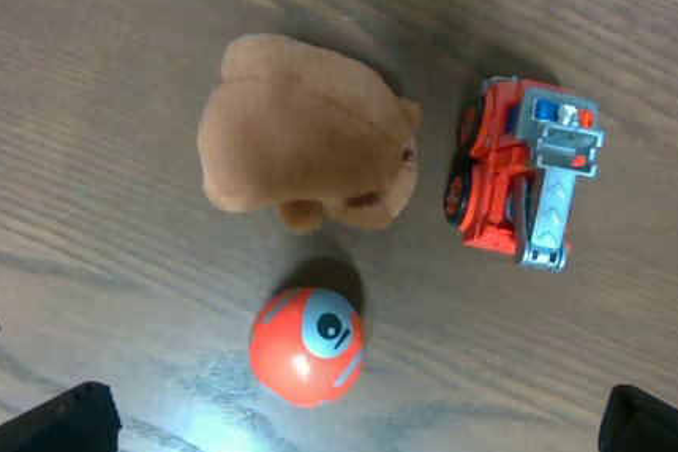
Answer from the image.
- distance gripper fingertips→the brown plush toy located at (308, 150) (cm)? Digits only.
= 14.0
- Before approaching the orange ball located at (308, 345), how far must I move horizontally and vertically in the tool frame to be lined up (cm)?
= left by 1.9 and down by 7.8
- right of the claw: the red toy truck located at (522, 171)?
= Yes.
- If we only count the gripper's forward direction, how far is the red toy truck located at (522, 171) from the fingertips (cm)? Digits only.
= 15.9
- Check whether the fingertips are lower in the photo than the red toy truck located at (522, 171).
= Yes.
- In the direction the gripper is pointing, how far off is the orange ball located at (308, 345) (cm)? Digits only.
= 11.6
